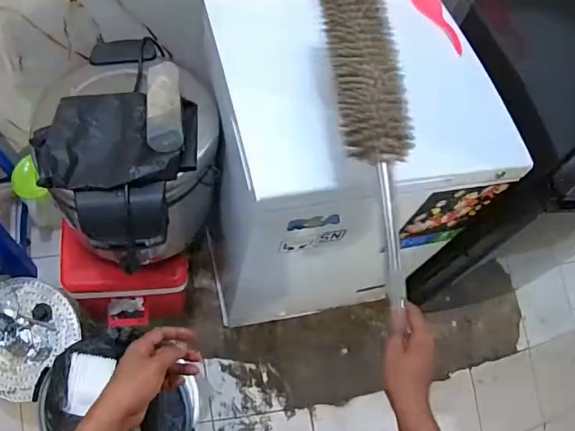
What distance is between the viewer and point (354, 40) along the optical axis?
0.61 m

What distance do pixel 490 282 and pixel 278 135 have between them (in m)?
1.29

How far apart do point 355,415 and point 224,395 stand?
15.59 inches

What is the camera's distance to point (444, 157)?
0.83 m

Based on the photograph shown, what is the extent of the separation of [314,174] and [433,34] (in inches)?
18.41

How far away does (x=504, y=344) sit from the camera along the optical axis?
5.231ft

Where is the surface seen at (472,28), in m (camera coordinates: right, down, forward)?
(0.438, -0.433, 0.993)

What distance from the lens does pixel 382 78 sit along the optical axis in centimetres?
60.5

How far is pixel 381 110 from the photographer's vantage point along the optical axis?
0.60 metres

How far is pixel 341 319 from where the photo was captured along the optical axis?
1545 mm

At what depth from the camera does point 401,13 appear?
0.95m

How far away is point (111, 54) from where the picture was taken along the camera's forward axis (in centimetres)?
92.4

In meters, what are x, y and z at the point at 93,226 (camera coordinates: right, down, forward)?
(-0.333, 0.016, 0.781)

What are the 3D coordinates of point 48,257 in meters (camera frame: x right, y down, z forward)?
(-0.836, 0.144, 1.535)

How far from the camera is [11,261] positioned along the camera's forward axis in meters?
1.28

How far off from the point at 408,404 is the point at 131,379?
0.31 metres
